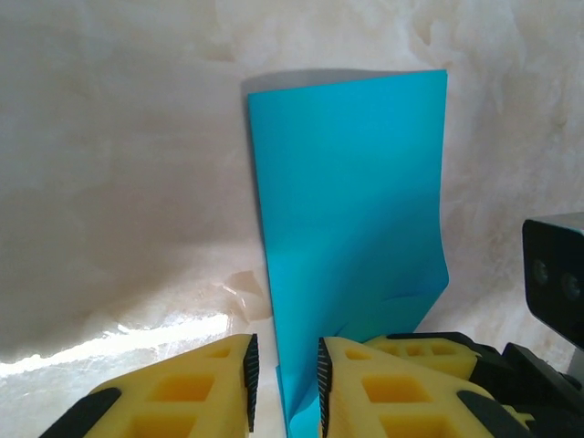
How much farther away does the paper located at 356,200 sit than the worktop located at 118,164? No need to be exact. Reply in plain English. The paper located at 356,200 sits 50 mm further back.
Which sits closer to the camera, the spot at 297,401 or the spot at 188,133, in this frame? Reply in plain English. Pretty sure it's the spot at 188,133.
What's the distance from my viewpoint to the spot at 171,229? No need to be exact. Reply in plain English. It's 102 mm away.
